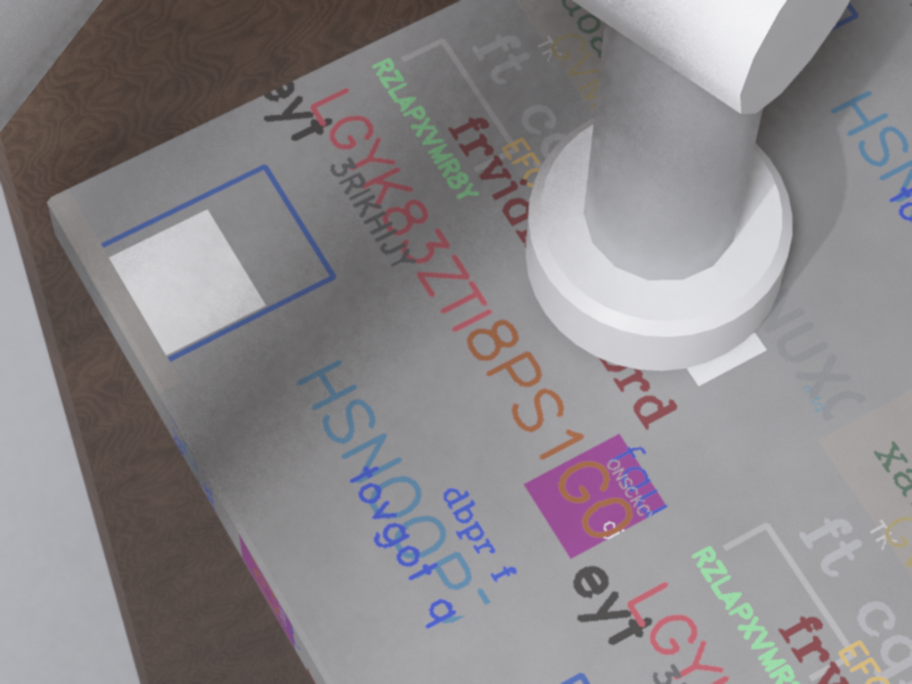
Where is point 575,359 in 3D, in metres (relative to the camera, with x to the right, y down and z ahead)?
(0.042, 0.006, 0.969)

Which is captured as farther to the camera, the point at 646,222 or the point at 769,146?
the point at 769,146

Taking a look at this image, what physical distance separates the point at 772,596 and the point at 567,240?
0.140 m

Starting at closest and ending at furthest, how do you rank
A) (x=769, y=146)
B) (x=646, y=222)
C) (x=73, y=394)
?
1. (x=646, y=222)
2. (x=769, y=146)
3. (x=73, y=394)

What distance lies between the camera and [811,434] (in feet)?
3.143

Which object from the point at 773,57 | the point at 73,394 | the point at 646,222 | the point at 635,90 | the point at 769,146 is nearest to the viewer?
the point at 773,57

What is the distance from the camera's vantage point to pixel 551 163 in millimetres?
964

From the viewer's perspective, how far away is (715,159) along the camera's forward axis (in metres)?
0.873

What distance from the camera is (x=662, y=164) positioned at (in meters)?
0.873

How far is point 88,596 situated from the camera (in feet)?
5.732

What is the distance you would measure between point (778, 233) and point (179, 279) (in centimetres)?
21.1

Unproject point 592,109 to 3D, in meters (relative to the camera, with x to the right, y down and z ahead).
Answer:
(0.050, -0.085, 1.014)

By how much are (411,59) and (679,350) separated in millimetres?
159

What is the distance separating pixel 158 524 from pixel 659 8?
573mm

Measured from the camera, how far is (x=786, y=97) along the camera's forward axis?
3.336ft

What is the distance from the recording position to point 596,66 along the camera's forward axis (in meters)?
1.022

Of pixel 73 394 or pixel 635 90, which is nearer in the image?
pixel 635 90

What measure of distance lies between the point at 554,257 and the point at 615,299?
26 millimetres

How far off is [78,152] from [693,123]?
0.801 feet

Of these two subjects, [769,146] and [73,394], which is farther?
[73,394]

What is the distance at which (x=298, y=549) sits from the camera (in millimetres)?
937

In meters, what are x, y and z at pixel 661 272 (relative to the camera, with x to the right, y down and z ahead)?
(0.070, -0.023, 0.939)

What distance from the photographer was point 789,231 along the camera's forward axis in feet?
3.137
